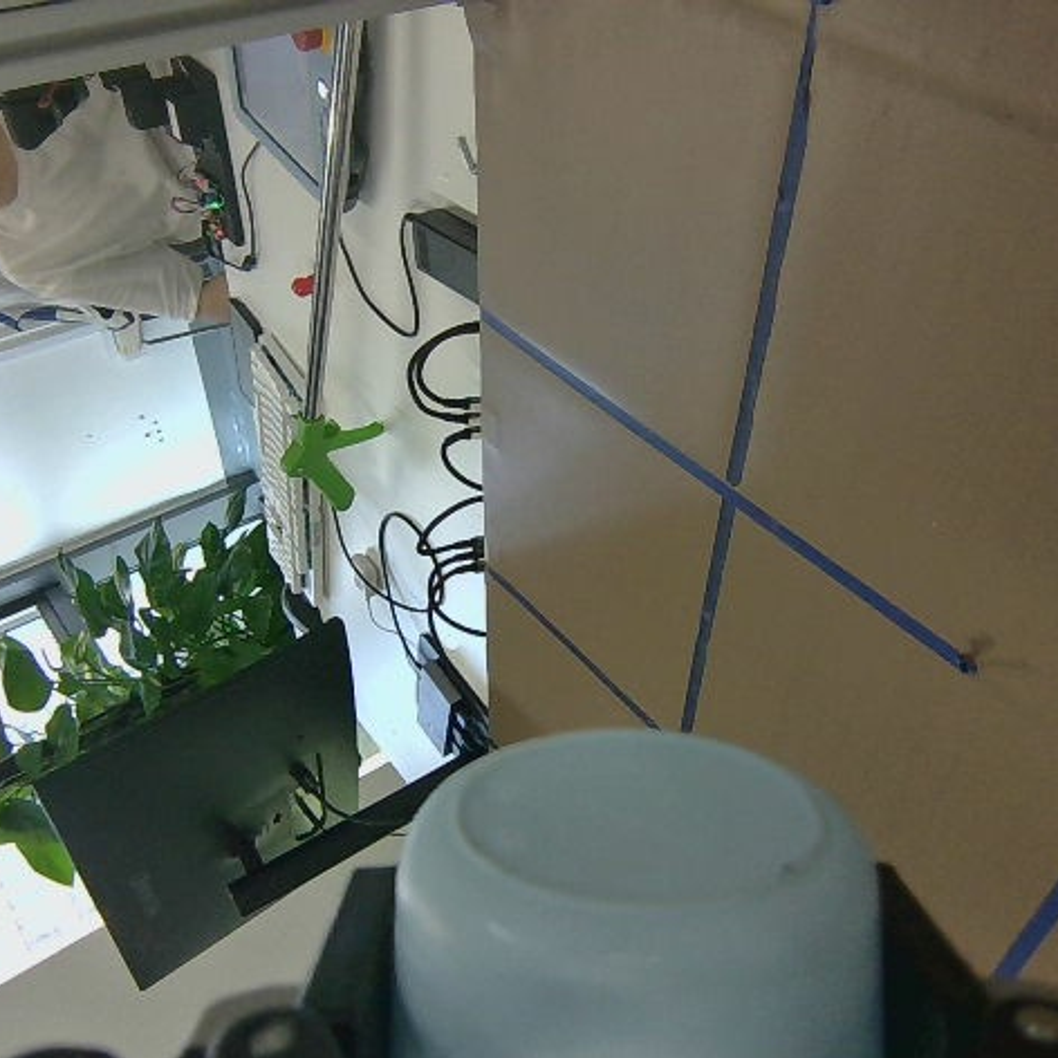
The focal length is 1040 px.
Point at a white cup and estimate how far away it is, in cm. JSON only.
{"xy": [630, 902], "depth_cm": 10.7}
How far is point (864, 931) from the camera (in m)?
0.117
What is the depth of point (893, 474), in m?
0.476
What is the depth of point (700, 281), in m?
0.525
